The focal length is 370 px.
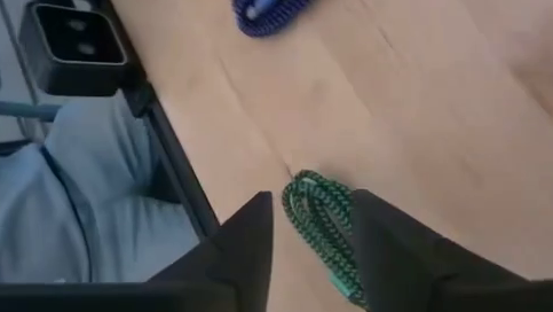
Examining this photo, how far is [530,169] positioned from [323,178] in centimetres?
7.2

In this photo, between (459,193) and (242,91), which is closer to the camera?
(459,193)

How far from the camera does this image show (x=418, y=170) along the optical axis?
0.448 feet

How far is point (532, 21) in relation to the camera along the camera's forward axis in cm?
11.0

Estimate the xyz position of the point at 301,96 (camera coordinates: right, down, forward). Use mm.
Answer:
(11, -26, 162)

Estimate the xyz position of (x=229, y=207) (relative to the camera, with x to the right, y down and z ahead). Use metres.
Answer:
(-0.025, 0.026, 0.197)

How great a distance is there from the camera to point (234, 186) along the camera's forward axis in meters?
0.193

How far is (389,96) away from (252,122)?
69mm

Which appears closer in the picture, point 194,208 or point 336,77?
point 336,77

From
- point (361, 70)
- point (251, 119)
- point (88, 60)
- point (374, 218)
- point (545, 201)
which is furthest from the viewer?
point (88, 60)

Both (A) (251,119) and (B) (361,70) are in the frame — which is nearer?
(B) (361,70)

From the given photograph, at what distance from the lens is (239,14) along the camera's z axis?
0.166 meters

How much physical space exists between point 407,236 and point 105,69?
19.5 centimetres

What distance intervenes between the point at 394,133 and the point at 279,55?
0.205ft

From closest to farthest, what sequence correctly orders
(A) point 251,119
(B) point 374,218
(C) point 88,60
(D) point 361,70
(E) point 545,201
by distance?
(B) point 374,218
(E) point 545,201
(D) point 361,70
(A) point 251,119
(C) point 88,60

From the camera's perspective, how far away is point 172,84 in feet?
0.699

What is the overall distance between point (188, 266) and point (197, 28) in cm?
16.1

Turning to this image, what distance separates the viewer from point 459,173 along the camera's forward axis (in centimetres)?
12.8

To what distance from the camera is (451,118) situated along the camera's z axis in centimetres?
12.7

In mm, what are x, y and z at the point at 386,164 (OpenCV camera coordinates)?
(42, 3, 144)

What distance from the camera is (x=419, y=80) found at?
132mm

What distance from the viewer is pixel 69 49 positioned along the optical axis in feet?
0.658
